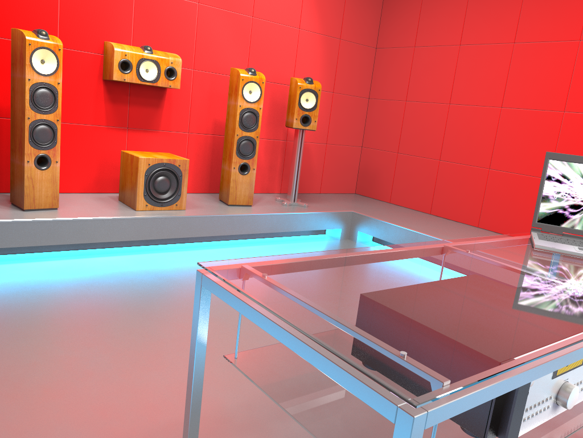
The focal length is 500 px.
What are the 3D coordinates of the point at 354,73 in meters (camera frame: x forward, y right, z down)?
(5.04, 0.63, -1.45)

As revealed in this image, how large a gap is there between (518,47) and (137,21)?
9.57 ft

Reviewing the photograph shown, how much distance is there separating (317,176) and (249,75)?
5.12ft

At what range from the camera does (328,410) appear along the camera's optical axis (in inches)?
36.1

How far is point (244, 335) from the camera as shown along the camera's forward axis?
2.28m

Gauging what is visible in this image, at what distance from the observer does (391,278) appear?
1.04 meters

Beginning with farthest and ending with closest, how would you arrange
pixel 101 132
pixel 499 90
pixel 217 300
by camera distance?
pixel 499 90 > pixel 101 132 > pixel 217 300

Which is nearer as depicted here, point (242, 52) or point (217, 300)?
point (217, 300)

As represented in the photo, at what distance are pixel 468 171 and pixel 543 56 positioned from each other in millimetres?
1048

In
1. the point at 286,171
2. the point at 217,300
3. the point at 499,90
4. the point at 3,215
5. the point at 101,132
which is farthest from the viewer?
the point at 286,171

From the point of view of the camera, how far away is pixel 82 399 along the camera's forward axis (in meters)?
1.67

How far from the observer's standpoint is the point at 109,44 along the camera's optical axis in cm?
348

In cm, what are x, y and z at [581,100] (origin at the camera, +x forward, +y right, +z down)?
(361, 207, -85)

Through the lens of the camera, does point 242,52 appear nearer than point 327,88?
Yes

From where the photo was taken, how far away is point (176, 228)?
11.1 ft

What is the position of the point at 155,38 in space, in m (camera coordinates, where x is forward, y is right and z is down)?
(3.78, -1.02, -1.35)

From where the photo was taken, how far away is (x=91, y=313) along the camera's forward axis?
231 cm

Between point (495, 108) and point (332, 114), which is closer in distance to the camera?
point (495, 108)

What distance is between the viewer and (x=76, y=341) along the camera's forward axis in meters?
2.04

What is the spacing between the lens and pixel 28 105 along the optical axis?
9.45 ft

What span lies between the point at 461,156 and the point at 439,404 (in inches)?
160

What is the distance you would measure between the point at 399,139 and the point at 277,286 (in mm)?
4252

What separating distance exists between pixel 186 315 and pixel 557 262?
165cm
